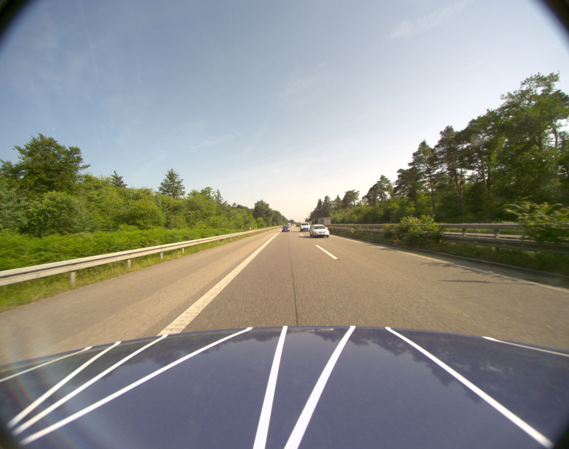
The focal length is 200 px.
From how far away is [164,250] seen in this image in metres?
9.84

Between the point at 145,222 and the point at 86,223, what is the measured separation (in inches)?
232

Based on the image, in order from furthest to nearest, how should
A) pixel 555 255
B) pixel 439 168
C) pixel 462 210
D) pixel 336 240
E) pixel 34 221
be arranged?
pixel 439 168
pixel 462 210
pixel 34 221
pixel 336 240
pixel 555 255

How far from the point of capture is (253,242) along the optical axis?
19573mm

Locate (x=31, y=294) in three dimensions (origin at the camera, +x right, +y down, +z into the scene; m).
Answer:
(-5.95, 1.60, 4.69)

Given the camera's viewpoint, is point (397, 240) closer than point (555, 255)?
No

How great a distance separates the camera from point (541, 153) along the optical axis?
84.5 ft

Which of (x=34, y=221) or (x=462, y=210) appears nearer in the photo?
(x=34, y=221)

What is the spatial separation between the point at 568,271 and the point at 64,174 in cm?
5078

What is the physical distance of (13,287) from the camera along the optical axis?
4.36 m

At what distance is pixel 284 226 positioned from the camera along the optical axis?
46748 millimetres

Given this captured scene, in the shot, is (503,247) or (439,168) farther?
(439,168)

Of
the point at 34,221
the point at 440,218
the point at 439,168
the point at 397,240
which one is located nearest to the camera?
the point at 397,240

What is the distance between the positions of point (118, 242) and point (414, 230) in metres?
15.8

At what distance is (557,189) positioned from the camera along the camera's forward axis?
24.9m

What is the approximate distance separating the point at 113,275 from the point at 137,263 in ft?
5.95

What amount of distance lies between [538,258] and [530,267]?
2.31ft

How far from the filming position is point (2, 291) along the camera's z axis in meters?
4.20

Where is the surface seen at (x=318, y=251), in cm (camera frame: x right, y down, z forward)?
(196, 149, 1186)

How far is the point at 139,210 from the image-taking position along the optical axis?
90.9ft

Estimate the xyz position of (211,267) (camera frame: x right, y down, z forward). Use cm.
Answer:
(-307, 171, 832)

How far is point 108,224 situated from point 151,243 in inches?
1130

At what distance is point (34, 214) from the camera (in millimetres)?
22096
